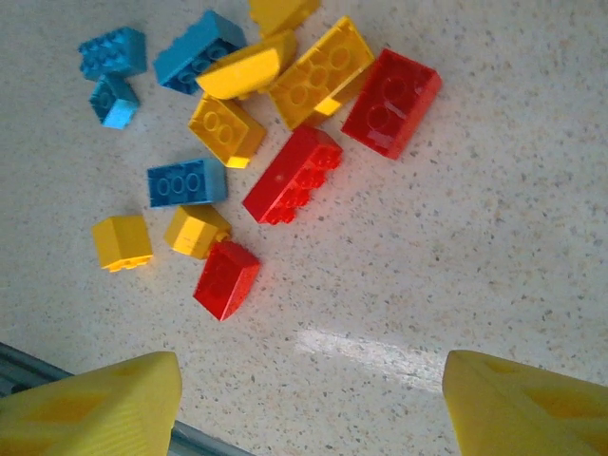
Could you tell me whether the small red lego at (231, 270) would fit into a gap 7 cm wide? Format: JSON
Answer:
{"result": true}
So how long's the small red lego at (231, 270) in centimetres? Format: JSON
Answer:
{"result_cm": 5.3}
How do the small red lego at (231, 270) and the yellow brick at (121, 237) compare, which is closer to the camera? Format: JSON
Answer:
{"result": "small red lego"}
Measure the width of the yellow brick at (121, 237) from the image. [centimetres] Format: JSON
Answer:
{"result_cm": 4.2}
